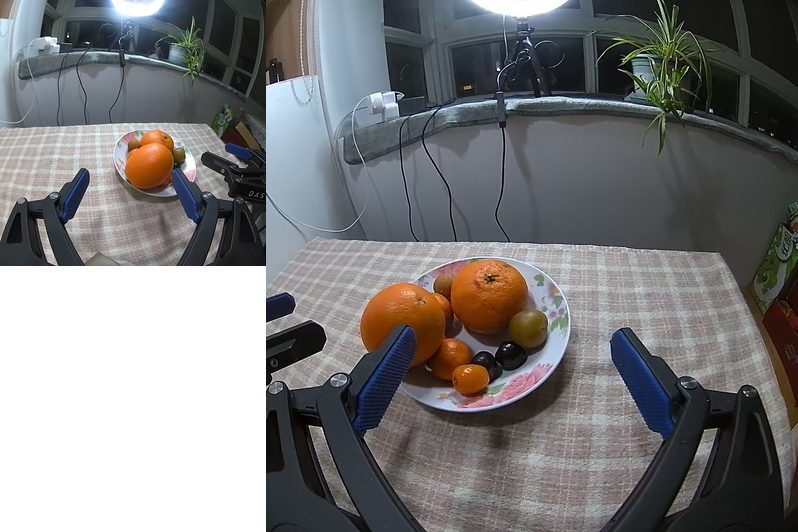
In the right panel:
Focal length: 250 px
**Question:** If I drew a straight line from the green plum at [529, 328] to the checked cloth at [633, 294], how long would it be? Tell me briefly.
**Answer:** roughly 144 mm

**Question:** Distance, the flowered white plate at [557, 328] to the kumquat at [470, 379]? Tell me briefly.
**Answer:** Somewhere around 86 mm.

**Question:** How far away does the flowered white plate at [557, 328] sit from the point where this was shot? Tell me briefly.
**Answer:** 210 mm.

